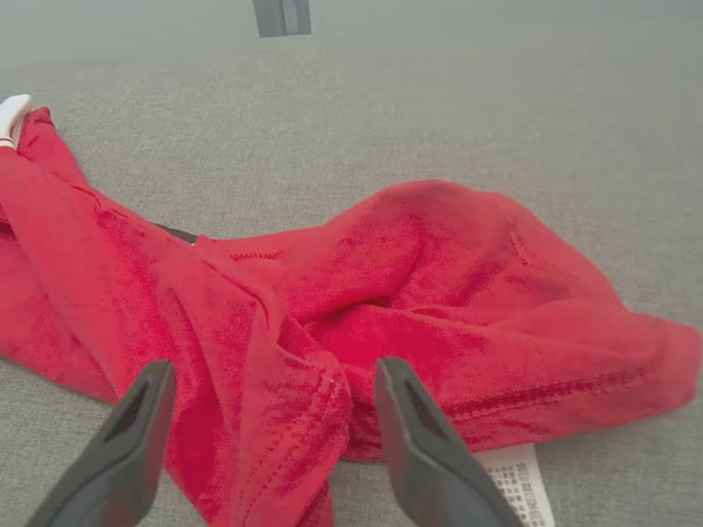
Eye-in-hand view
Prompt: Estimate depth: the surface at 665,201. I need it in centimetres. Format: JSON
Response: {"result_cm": 24.6}

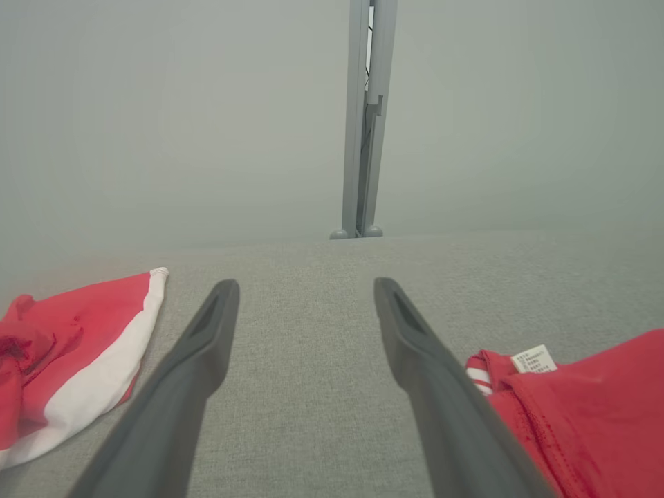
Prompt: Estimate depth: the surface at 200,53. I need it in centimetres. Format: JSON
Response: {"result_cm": 54.5}

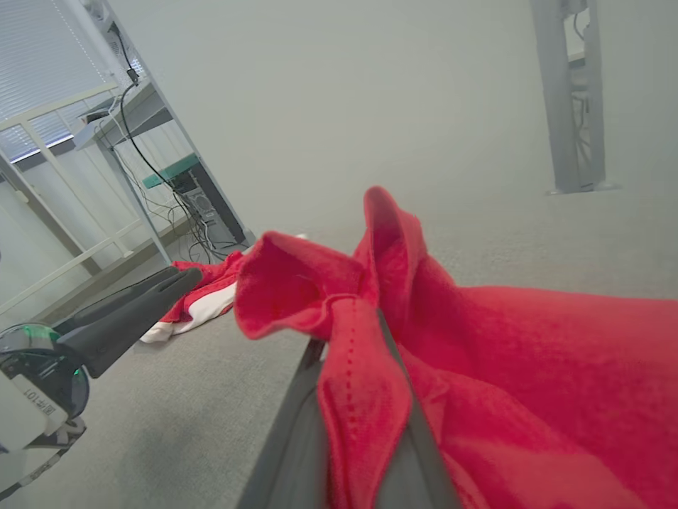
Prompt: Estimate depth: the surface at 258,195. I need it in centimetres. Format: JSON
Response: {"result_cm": 110.7}

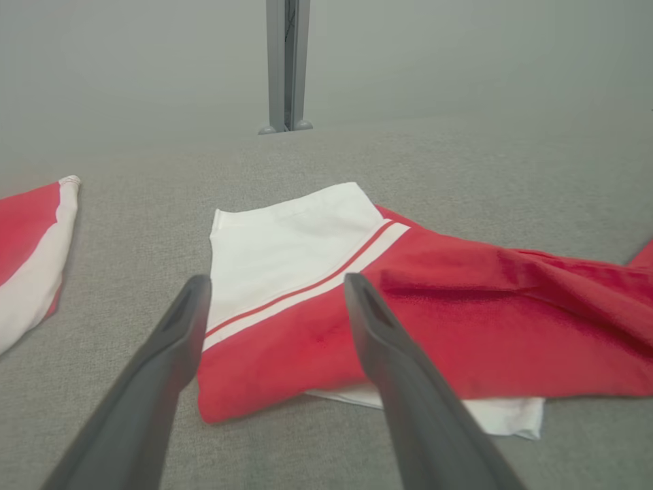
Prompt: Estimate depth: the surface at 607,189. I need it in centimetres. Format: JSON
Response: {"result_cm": 34.3}

